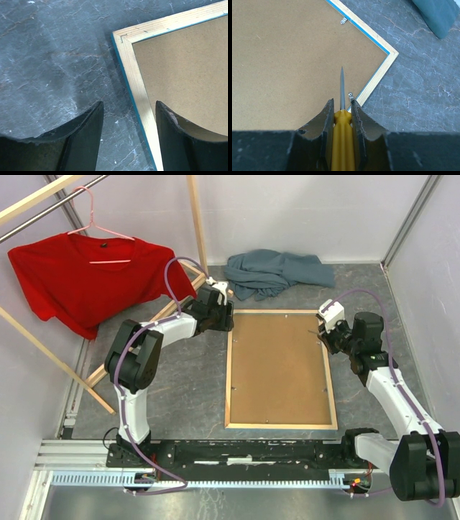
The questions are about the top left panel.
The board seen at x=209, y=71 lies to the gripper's right.
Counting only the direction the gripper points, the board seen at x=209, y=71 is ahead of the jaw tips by 0.046 meters.
